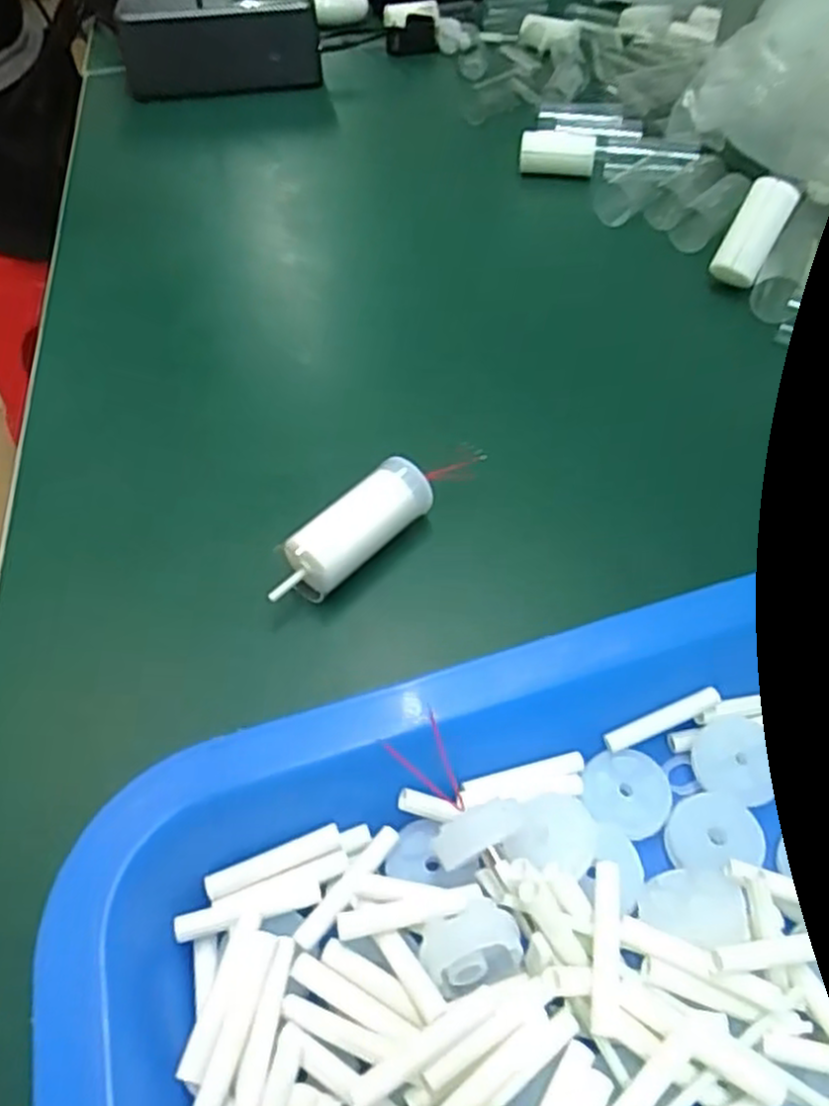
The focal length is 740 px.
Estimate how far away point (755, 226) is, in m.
0.320
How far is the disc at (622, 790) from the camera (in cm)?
17.7
